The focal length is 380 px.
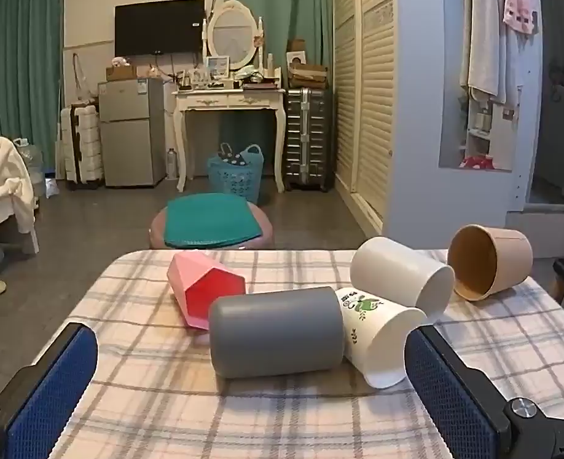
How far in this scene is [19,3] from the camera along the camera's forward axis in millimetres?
2381

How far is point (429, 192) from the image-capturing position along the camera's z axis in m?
1.482

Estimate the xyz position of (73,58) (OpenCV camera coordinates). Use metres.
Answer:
(-1.747, -1.454, 2.622)

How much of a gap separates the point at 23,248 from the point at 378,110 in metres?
1.842

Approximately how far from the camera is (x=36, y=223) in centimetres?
198.3

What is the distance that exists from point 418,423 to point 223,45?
281.9 cm

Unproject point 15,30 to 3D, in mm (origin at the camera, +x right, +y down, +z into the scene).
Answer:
(-2410, -1837, 2479)

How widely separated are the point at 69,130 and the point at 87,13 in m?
1.052

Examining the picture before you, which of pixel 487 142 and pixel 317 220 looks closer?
pixel 487 142

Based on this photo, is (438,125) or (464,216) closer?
(438,125)

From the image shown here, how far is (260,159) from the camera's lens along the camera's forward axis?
224.5cm

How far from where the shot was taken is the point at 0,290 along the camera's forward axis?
1230mm

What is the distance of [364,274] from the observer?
398 mm

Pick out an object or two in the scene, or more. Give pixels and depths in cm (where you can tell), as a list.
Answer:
- plain white cup (400,274): 36.0 cm
- tan cup (491,262)
- pink faceted cup (206,288): 34.4 cm
- green cushion (212,221): 76.7 cm
- grey cup (276,333): 27.9 cm
- checked tablecloth (264,451): 23.0 cm

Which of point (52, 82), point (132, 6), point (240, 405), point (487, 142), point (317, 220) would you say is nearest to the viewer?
point (240, 405)

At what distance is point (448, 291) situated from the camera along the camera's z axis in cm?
37.1

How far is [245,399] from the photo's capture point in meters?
0.278

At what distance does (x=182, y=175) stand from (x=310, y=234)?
3.759ft
